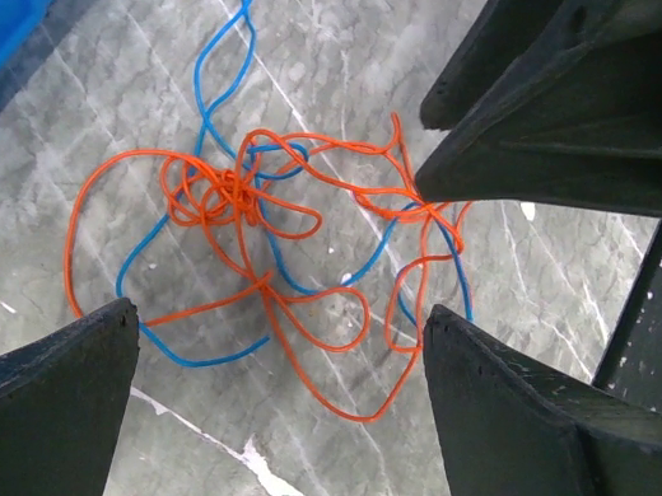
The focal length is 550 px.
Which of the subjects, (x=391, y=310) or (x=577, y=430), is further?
(x=391, y=310)

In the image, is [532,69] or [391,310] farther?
[391,310]

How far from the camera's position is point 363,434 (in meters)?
0.234

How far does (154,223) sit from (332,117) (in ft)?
0.309

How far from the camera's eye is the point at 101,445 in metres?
0.119

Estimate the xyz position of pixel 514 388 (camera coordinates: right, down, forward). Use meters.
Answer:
(0.029, 0.022, 0.089)

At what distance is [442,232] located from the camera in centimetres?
26.3

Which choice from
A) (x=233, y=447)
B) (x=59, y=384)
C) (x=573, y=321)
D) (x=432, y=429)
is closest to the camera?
(x=59, y=384)

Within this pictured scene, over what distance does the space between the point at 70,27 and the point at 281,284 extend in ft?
0.451

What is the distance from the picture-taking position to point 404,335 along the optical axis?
247 millimetres

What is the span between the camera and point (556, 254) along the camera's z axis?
0.283m

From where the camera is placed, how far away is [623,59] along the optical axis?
0.130m

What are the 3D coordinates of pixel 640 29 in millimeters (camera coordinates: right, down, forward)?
(64, -45, 116)

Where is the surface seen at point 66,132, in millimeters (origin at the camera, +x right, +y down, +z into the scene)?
(-105, -46, 212)

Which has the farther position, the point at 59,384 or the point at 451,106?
the point at 451,106

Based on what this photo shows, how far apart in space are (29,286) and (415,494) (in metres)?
0.179

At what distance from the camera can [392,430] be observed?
23.8 cm

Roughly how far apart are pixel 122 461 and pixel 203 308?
64 mm

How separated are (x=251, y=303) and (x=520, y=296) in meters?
0.132

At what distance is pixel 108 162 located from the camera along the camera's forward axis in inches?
8.51

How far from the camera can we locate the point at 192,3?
23.9cm

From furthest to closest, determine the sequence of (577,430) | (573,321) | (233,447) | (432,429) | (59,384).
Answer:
(573,321) > (432,429) > (233,447) > (59,384) > (577,430)

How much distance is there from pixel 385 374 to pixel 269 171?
0.335 feet
